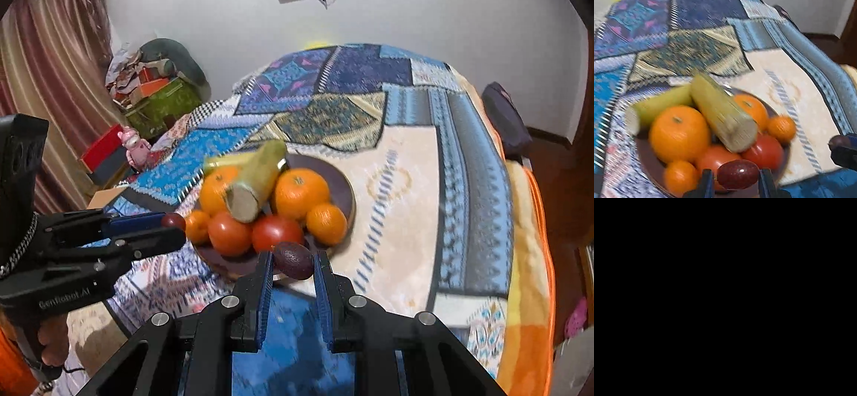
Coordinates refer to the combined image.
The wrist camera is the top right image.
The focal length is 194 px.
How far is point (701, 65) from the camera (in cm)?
35.3
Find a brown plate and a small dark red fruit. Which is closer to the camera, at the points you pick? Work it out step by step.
Brown plate: pixel (777, 167), depth ≈ 20.4 cm
Small dark red fruit: pixel (738, 170), depth ≈ 11.8 cm
Depths: 11.8 < 20.4
Closer to the camera: small dark red fruit
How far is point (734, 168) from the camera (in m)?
0.119
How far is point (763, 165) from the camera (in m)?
0.195
